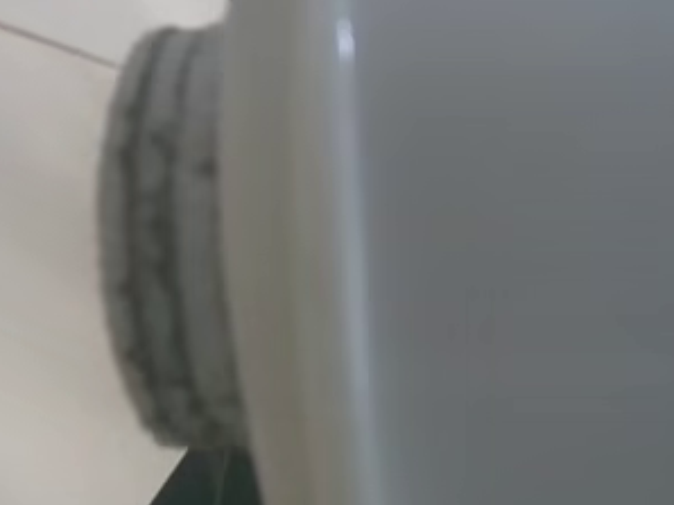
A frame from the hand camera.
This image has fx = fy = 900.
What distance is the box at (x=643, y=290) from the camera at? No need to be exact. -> It's 5 centimetres away.
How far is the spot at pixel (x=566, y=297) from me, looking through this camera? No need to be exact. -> 5 centimetres.
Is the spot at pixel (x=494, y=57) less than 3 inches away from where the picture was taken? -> Yes.
